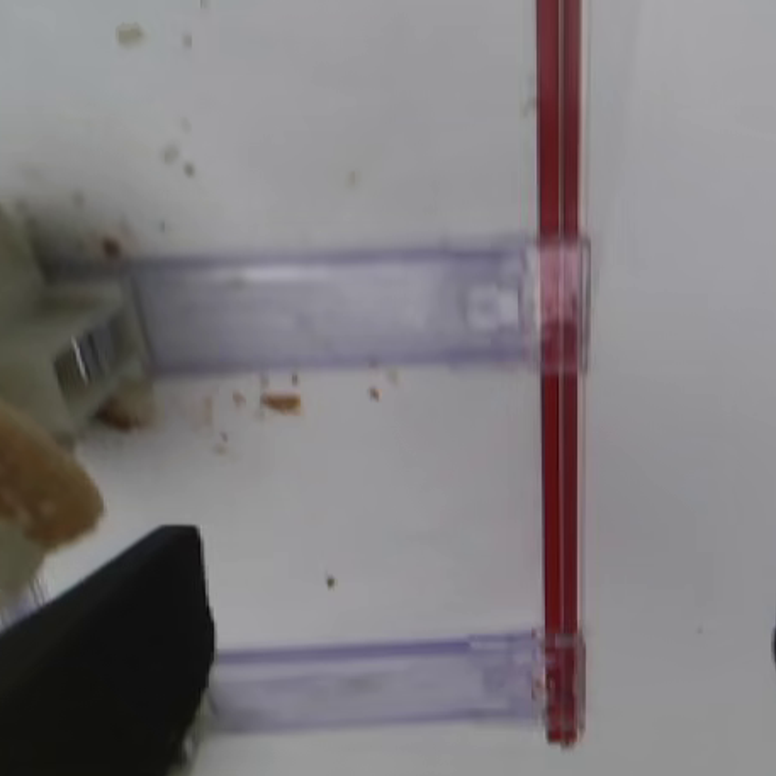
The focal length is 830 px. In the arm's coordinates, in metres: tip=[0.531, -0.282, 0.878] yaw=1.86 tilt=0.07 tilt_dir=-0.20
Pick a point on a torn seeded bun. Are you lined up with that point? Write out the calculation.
Torn seeded bun: at (12, 477)
Where the gripper would land: (507, 309)
Offset right in the image ≈ -0.086 m
Offset up in the image ≈ -0.002 m
Image right, in the arm's axes = (cos(yaw), sin(yaw)) = (cos(1.86), sin(1.86)) = (-0.285, 0.958)
Image up, in the arm's axes = (-sin(yaw), cos(yaw)) = (-0.958, -0.285)
Move = offset right * image right + offset up * image up = -0.086 * (-0.285, 0.958) + (-0.002) * (-0.958, -0.285) = (0.026, -0.082) m
Target = tip + move = (0.531, -0.282) + (0.026, -0.082) = (0.557, -0.364) m
Distance to move = sqrt(0.026^2 + (-0.082)^2) = 0.086 m
Lined up (within 0.02 m)? 0.086 >= 0.02, so no
